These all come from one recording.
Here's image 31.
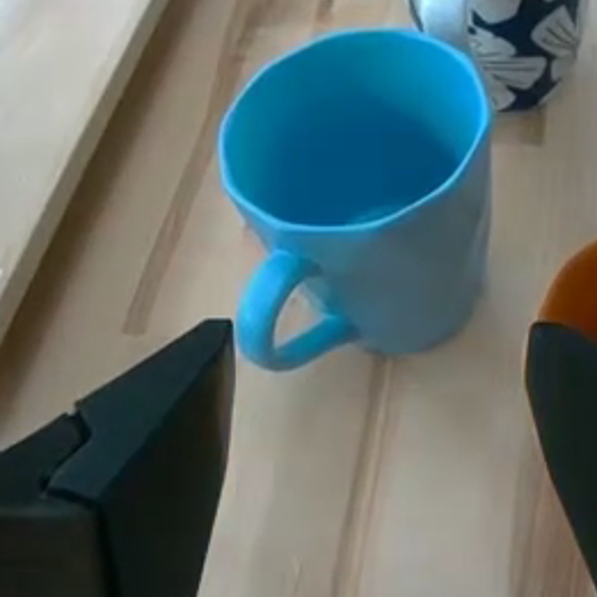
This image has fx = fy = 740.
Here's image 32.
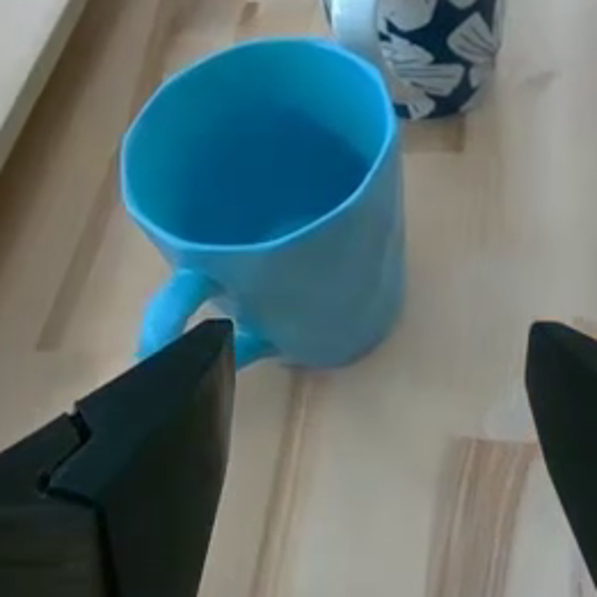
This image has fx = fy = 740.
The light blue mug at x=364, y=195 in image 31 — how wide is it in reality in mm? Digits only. 78
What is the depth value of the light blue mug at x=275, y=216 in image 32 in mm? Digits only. 308
